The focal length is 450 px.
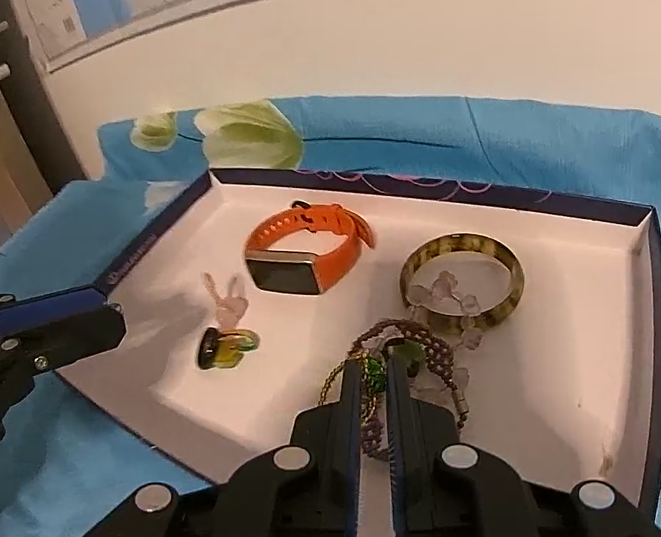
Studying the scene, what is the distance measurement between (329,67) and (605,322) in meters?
0.266

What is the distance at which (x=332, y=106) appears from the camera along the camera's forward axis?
329 millimetres

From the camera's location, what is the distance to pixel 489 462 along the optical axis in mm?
72

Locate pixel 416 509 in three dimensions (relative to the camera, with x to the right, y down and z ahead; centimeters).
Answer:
(1.4, 4.2, 6.7)

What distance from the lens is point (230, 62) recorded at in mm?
361

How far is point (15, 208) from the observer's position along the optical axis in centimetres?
53.6

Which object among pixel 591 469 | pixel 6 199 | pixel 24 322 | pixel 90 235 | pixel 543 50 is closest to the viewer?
pixel 591 469

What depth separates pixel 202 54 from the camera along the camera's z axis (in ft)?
1.209

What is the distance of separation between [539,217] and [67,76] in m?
0.607

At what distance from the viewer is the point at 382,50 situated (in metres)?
0.290

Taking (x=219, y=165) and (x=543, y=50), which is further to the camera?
(x=219, y=165)

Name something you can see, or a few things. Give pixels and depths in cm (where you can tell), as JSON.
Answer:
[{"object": "thin gold chain", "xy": [329, 383]}, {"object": "orange smart band", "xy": [305, 247]}, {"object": "pink hand-shaped charm", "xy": [225, 302], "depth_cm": 24.0}, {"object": "yellow-and-silver ring", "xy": [225, 347]}, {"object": "purple beaded bracelet", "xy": [428, 342]}, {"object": "white tray", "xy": [652, 313], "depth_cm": 15.1}]

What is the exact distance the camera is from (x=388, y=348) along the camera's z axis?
0.591ft

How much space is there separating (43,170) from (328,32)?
52.8 cm

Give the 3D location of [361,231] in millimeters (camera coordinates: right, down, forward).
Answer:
(17, -21, 246)

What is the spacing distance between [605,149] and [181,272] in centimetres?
28.6

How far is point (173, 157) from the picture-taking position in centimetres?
44.0

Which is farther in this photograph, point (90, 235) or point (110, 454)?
point (90, 235)
